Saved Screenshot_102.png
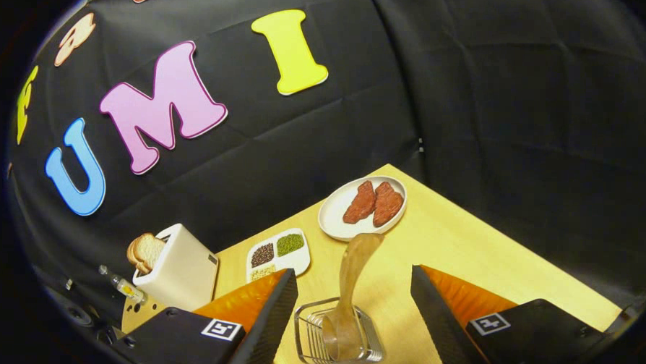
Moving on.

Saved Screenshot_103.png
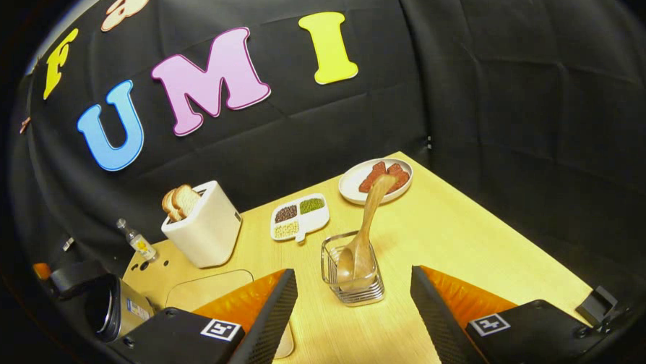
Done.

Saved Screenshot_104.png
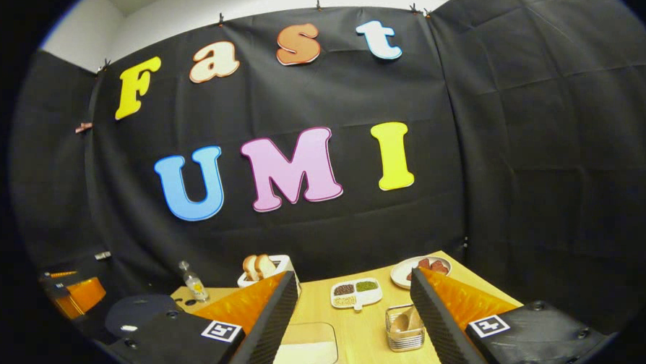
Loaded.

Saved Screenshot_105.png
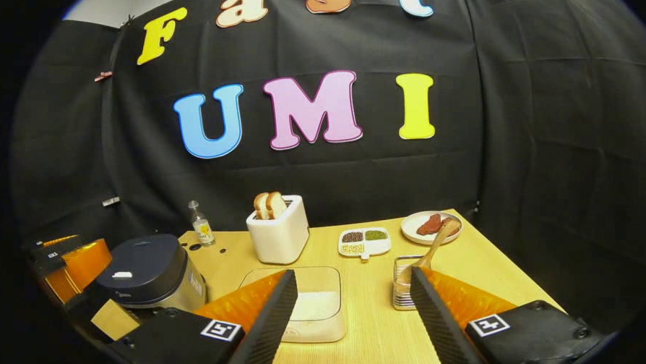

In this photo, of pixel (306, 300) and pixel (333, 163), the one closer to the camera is pixel (306, 300).
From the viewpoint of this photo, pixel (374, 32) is 76 cm away.
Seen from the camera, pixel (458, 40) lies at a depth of 79 cm.
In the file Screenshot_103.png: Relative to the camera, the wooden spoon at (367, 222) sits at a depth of 32 cm.
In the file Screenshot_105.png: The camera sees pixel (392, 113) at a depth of 86 cm.
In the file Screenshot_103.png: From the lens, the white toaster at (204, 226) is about 49 cm away.
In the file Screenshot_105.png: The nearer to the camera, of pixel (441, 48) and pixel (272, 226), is pixel (272, 226).
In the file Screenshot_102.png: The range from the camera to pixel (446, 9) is 43 cm.
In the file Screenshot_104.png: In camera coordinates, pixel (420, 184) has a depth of 98 cm.
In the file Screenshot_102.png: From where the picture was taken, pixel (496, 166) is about 62 cm away.
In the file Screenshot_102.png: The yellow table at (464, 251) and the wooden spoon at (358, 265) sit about 22 cm from each other.
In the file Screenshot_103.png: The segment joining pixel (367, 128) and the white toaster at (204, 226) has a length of 68 cm.
